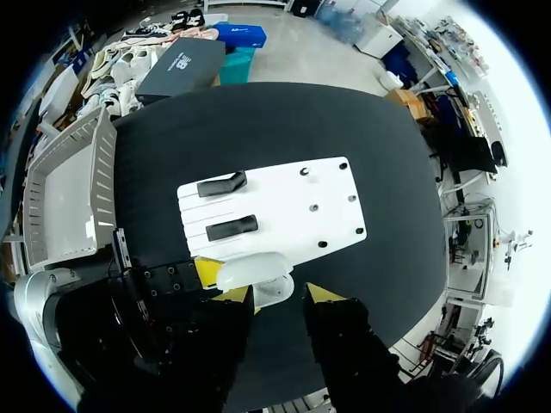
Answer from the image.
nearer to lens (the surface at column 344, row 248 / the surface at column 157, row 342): surface at column 157, row 342
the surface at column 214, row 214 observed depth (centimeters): 25.1
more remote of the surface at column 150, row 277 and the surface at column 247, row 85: surface at column 247, row 85
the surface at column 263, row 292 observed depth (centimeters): 10.7
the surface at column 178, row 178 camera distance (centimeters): 24.8
